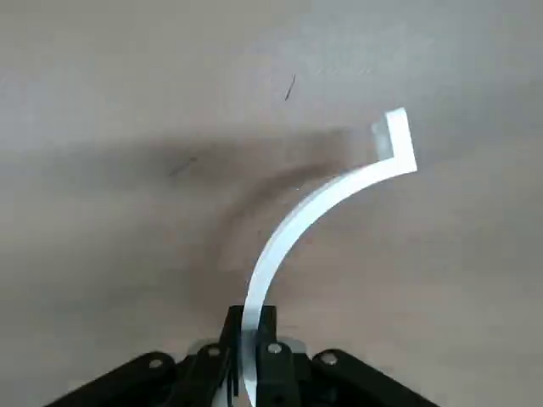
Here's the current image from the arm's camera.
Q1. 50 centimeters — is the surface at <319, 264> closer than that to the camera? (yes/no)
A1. Yes.

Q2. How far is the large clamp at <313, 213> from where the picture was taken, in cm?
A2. Roughly 13.2 centimeters.

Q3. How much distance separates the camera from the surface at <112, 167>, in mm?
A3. About 217 millimeters.

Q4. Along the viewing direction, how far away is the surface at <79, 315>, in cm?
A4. Around 24.5 centimeters.

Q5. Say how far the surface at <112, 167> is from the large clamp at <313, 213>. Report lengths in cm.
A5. Somewhere around 15.1 centimeters.

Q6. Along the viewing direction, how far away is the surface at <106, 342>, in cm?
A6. It's about 25.0 centimeters away.

